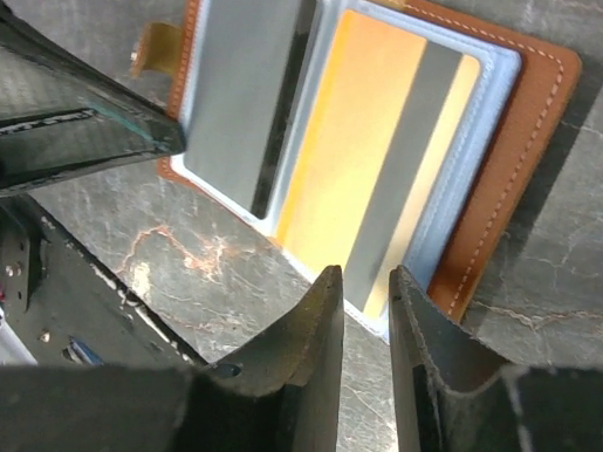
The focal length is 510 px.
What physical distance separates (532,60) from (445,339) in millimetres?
78

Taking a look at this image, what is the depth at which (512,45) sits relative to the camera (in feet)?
0.412

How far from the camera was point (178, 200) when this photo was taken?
0.257m

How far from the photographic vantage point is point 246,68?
0.628ft

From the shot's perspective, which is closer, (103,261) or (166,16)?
(166,16)

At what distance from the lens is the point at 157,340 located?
11.44 inches

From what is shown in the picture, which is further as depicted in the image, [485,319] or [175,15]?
[175,15]

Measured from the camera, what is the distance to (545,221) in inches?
5.28

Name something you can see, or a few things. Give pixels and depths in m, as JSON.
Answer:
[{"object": "tan card", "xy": [351, 135], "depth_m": 0.161}]

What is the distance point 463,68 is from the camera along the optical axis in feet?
0.430

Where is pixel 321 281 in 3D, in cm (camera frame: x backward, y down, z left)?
(-12.9, 1.4, -0.5)

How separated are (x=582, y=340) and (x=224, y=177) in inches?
5.67

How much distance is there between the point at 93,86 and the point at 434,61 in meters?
0.137

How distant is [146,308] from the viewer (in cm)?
29.4

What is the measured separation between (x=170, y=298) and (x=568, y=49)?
22.2 centimetres

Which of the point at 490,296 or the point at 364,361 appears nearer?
the point at 490,296

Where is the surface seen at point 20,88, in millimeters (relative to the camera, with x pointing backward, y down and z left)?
(-203, -52, 104)

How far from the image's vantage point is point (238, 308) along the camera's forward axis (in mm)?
237
